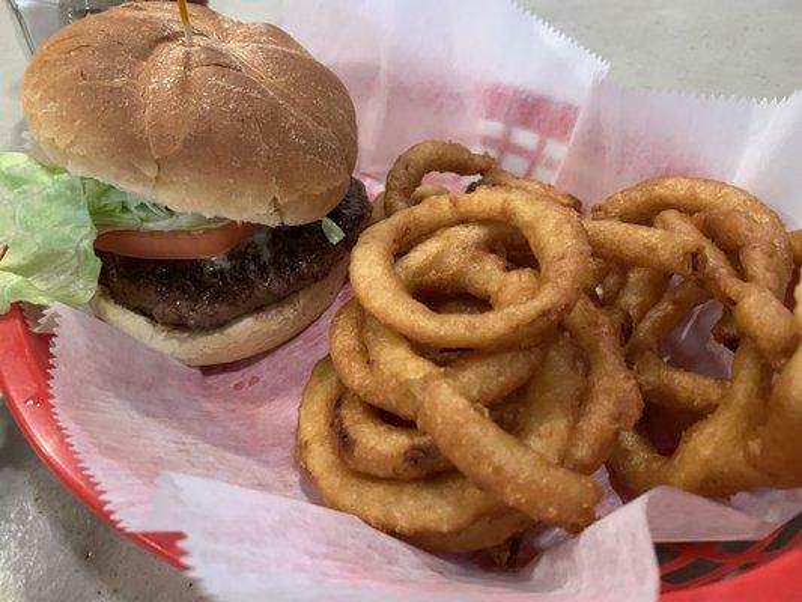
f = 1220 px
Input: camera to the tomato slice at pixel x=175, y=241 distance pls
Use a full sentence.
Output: The tomato slice at pixel x=175, y=241 has a depth from the camera of 47.0 centimeters.
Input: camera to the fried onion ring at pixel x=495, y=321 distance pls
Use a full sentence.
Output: The fried onion ring at pixel x=495, y=321 has a depth from the camera of 38.8 centimeters.
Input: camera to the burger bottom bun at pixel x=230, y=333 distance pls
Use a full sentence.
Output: The burger bottom bun at pixel x=230, y=333 has a depth from the camera of 47.6 centimeters.
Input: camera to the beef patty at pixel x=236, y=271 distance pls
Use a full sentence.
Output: The beef patty at pixel x=236, y=271 has a depth from the camera of 47.6 centimeters.
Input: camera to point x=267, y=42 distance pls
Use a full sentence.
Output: Point x=267, y=42 has a depth from the camera of 49.9 centimeters.
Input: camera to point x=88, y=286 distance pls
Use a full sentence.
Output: Point x=88, y=286 has a depth from the camera of 46.5 centimeters.
